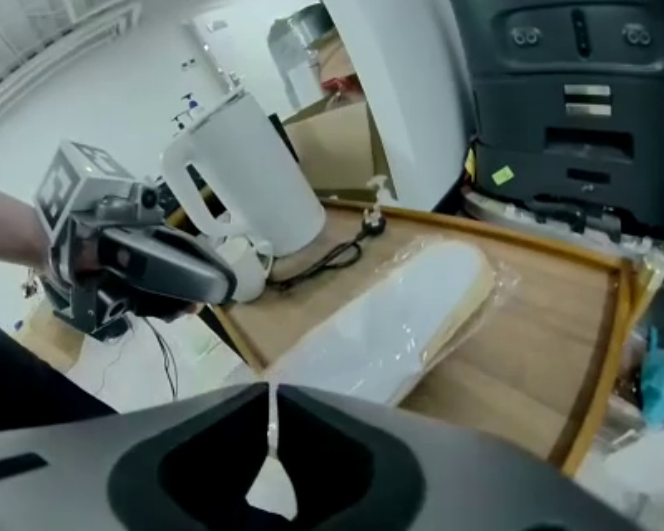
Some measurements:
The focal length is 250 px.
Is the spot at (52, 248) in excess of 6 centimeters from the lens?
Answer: Yes
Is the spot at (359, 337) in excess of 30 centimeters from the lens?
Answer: No
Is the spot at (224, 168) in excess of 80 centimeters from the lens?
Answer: No
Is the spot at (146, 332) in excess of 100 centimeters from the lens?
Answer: Yes
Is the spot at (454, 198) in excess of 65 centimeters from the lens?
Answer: Yes
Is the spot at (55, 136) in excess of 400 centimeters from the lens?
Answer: No
